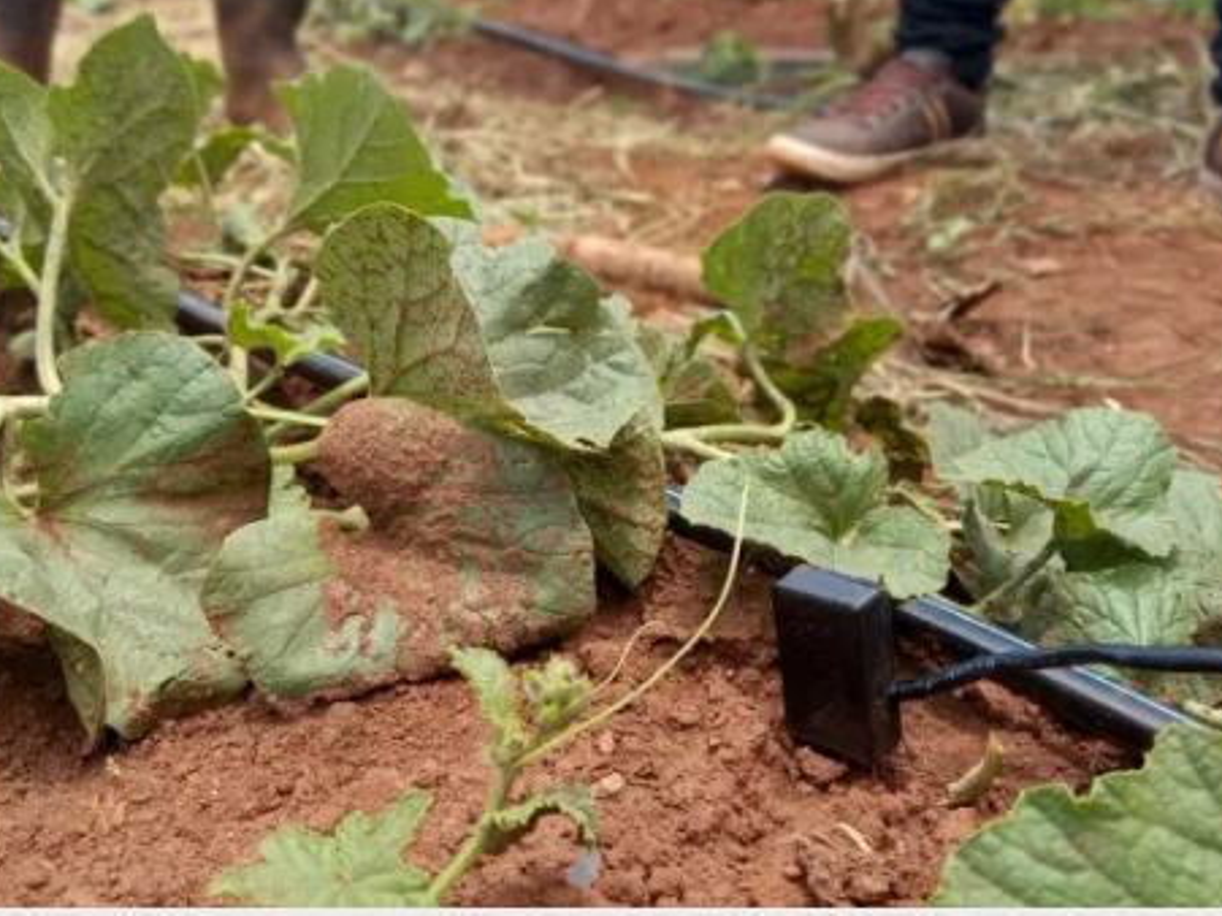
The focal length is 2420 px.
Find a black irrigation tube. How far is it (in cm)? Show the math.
Location: (911, 619)
Opposite edges: (180, 302), (1171, 724)
Apparent span = sqrt((1171 - 180)^2 + (724 - 302)^2) = 1077 px
True span ≈ 43.1 cm
Distance from the camera = focal length * true span / apparent span = 2420 * 43.1 / 1077 = 96.8 cm
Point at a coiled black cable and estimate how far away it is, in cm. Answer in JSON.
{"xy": [1155, 662], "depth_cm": 94.0}
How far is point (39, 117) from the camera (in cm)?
123.4
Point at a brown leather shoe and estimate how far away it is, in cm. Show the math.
Location: (881, 123)
Opposite edges: (776, 163), (979, 93)
Apparent span = sqrt((979 - 776)^2 + (163 - 93)^2) = 215 px
True span ≈ 20.7 cm
Distance from the camera = focal length * true span / apparent span = 2420 * 20.7 / 215 = 233.0 cm
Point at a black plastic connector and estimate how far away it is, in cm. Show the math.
Location: (838, 665)
Opposite edges: (814, 567), (860, 765)
Apparent span = sqrt((860 - 814)^2 + (765 - 567)^2) = 203 px
True span ≈ 7.9 cm
Distance from the camera = focal length * true span / apparent span = 2420 * 7.9 / 203 = 94.2 cm
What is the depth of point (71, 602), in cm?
95.3
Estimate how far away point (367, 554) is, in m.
1.027
